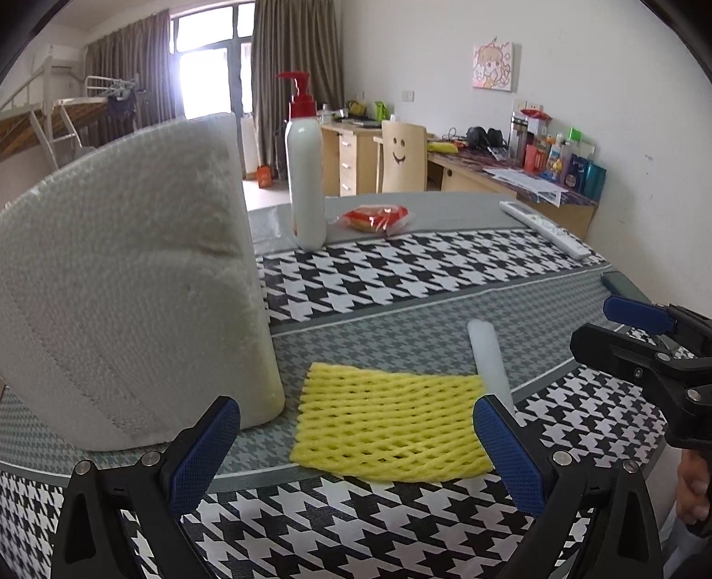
the spot at pixel (x=157, y=183) depth from viewpoint:
6 cm.
the spot at pixel (x=329, y=143) depth from viewpoint:
230 cm.
the spot at pixel (x=376, y=407) depth from viewpoint:
15 cm.
the spot at pixel (x=385, y=227) depth from viewpoint:
34 cm.
the spot at pixel (x=367, y=184) depth from viewpoint:
180 cm.
the spot at pixel (x=406, y=533) depth from viewpoint:
10 cm.
